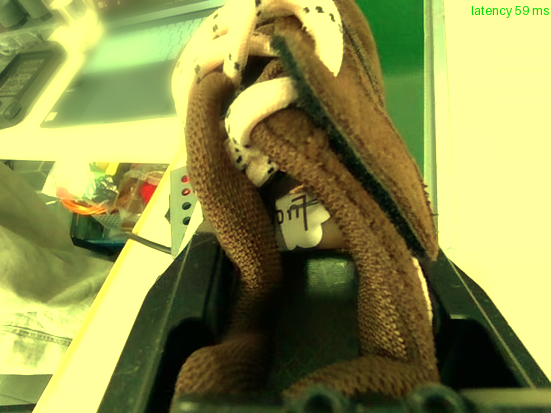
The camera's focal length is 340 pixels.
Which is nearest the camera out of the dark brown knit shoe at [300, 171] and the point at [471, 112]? the dark brown knit shoe at [300, 171]
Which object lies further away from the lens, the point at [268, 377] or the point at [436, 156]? the point at [436, 156]
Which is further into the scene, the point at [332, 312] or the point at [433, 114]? the point at [433, 114]
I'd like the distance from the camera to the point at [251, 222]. ~6.7 centimetres
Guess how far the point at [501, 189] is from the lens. ~18.5 centimetres
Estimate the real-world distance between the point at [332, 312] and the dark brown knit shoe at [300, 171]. ~3.4 centimetres
